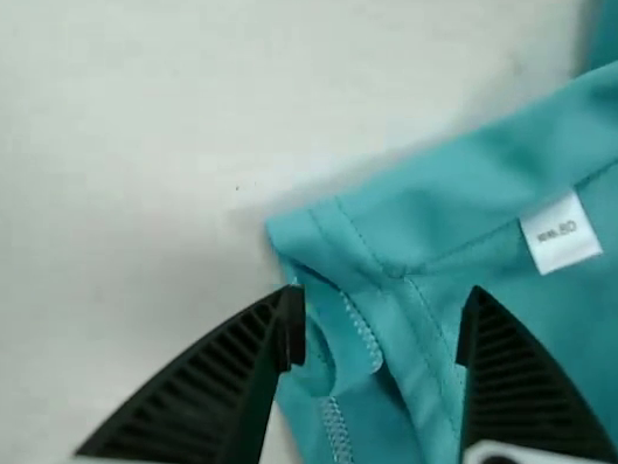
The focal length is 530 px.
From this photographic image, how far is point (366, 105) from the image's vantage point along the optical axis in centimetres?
13.8

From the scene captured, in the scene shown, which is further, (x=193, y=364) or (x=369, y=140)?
(x=369, y=140)

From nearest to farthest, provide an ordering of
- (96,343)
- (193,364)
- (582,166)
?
(193,364) < (582,166) < (96,343)

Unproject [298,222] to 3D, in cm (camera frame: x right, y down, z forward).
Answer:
(-0.3, -0.2, 13.6)

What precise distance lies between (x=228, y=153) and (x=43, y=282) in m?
0.07

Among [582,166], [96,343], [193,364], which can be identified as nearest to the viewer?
[193,364]

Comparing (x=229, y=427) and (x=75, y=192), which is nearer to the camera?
(x=229, y=427)

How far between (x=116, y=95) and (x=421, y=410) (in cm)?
12.4

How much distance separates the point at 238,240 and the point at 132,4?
67mm

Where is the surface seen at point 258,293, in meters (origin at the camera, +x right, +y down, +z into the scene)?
(-0.015, 0.019, 0.163)

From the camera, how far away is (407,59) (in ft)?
0.44

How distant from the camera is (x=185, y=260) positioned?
0.16m

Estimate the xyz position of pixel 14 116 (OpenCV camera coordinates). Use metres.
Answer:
(-0.077, -0.030, 0.142)

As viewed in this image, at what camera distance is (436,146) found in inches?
5.61

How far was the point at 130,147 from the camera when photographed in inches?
5.71

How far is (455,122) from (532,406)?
78mm

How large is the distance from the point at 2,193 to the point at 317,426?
11.6 centimetres

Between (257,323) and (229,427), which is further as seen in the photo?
(257,323)

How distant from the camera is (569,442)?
0.259 ft

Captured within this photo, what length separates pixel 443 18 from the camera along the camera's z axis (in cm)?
12.9

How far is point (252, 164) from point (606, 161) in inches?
3.65

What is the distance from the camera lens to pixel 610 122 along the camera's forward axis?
0.13m

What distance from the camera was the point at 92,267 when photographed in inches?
6.32
